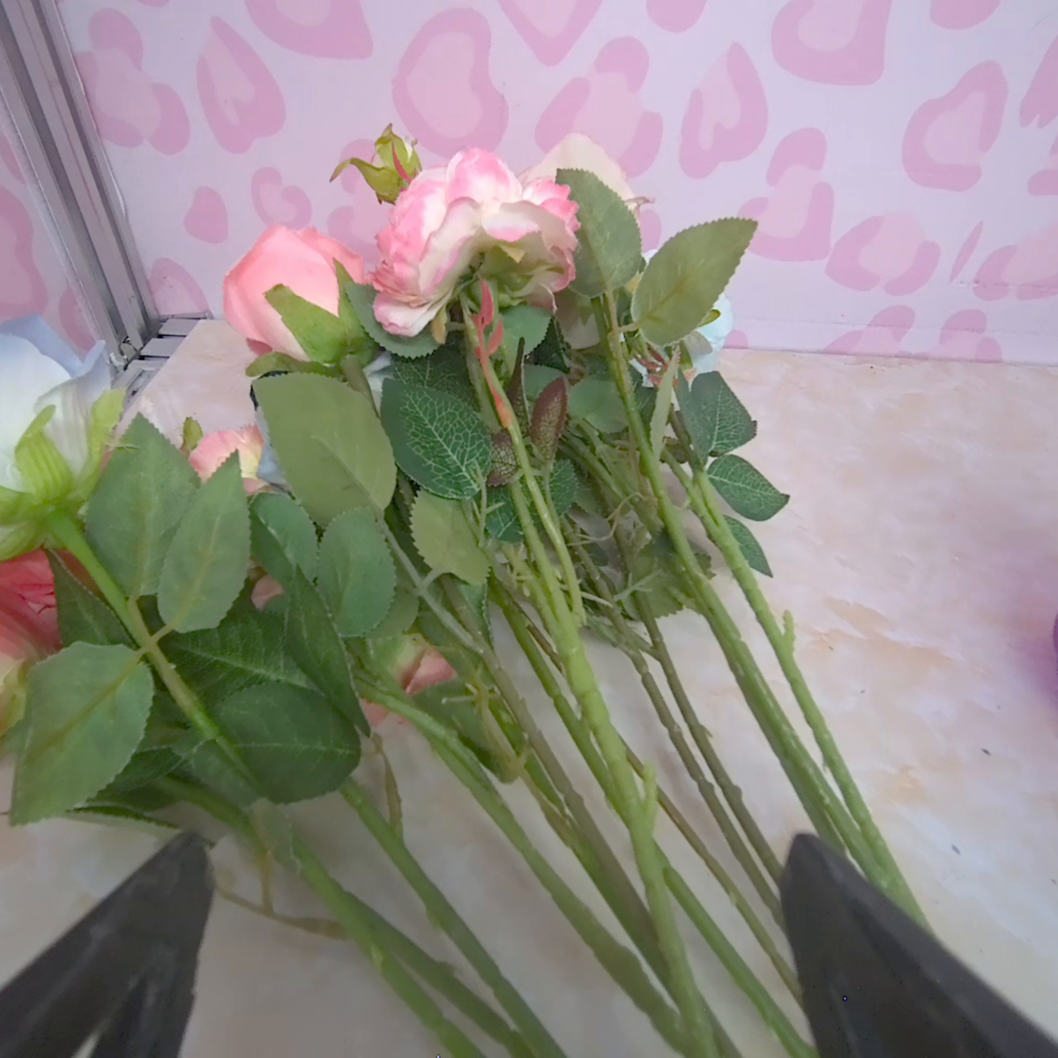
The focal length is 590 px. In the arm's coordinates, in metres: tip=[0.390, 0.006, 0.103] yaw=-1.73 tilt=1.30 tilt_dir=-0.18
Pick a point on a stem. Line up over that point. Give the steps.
Stem: at (438, 909)
Going straight down, the gripper lands at: (479, 998)
Gap right in the image: about -0.012 m
Gap up in the image: about 0.017 m
Image right, in the arm's axes = (cos(yaw), sin(yaw)) = (cos(-1.73), sin(-1.73)) = (-0.159, -0.987)
Image up, in the arm's axes = (-sin(yaw), cos(yaw)) = (0.987, -0.159)
Move = gap right * image right + gap up * image up = -0.012 * (-0.159, -0.987) + 0.017 * (0.987, -0.159) = (0.019, 0.009) m
Target = tip + move = (0.390, 0.006) + (0.019, 0.009) = (0.409, 0.015) m
Distance to move = sqrt(0.019^2 + 0.009^2) = 0.021 m
Lined up to begin with (within 0.02 m)? 0.021 >= 0.02, so no
